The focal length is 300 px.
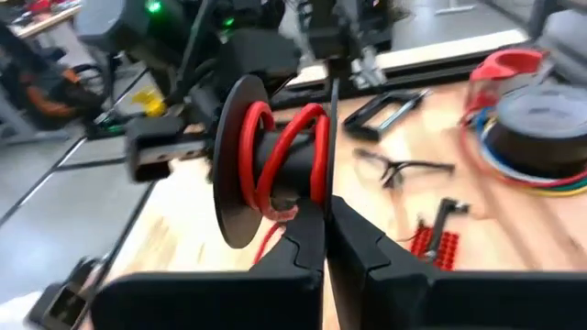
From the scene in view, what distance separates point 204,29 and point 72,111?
0.61 meters

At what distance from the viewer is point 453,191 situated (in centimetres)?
39.5

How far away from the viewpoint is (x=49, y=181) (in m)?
2.13

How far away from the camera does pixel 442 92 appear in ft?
1.84

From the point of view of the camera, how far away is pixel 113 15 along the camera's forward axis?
0.21 metres

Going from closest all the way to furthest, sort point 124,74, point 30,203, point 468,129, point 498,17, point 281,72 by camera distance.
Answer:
point 281,72, point 468,129, point 30,203, point 498,17, point 124,74

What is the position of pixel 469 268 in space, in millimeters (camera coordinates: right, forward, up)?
(191, 319, -114)

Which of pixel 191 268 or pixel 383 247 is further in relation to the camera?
pixel 191 268

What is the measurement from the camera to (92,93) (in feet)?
2.25

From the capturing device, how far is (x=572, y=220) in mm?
331

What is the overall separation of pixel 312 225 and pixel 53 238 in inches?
84.47

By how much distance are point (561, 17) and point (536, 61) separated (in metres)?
2.61

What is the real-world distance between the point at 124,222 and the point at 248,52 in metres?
0.42

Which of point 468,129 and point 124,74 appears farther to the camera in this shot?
point 124,74

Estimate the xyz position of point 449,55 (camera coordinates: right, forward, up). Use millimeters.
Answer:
(345, 646, 234)

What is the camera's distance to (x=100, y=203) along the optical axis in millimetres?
1819

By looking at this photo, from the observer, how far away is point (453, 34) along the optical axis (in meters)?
2.46
